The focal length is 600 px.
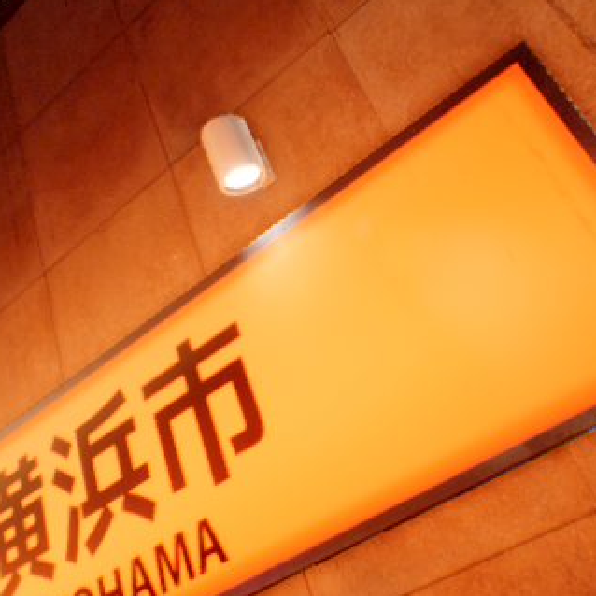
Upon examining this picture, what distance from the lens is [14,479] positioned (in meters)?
4.49

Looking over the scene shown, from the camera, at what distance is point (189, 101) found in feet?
14.2

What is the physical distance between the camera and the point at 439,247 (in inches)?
113

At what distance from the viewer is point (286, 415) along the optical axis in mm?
3254

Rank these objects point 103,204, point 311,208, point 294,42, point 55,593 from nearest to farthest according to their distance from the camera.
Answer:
1. point 311,208
2. point 294,42
3. point 55,593
4. point 103,204

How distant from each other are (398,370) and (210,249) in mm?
1662

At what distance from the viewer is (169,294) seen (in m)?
4.16

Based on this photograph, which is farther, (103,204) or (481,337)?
(103,204)

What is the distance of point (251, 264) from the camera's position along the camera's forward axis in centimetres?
353

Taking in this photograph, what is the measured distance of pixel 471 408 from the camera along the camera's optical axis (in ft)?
8.84

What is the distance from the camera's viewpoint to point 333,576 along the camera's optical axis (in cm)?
321

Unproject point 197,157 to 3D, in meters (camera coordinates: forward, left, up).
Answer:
(4.19, 0.71, 1.01)

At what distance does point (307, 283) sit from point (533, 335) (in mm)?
1225

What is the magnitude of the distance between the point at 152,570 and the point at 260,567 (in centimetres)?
76

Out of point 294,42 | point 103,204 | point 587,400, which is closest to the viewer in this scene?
point 587,400

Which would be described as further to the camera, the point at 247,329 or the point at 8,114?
the point at 8,114

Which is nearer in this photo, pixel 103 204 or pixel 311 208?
pixel 311 208

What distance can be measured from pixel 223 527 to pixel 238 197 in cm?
194

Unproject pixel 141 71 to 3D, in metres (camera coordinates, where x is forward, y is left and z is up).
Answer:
(4.70, 1.25, 1.84)

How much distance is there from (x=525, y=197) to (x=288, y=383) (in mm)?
1548

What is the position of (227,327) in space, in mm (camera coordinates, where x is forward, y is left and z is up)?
(3567, 400, -146)

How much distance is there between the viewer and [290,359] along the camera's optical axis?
3.29 meters

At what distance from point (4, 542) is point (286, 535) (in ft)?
7.66
